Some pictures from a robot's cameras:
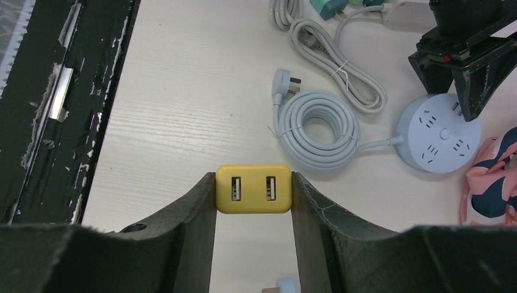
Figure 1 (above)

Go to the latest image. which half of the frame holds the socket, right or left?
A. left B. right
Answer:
B
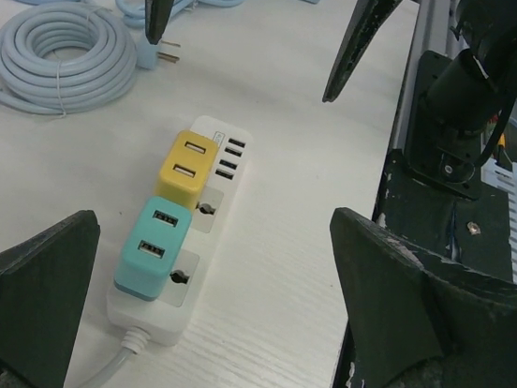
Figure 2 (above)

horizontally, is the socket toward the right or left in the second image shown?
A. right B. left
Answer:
B
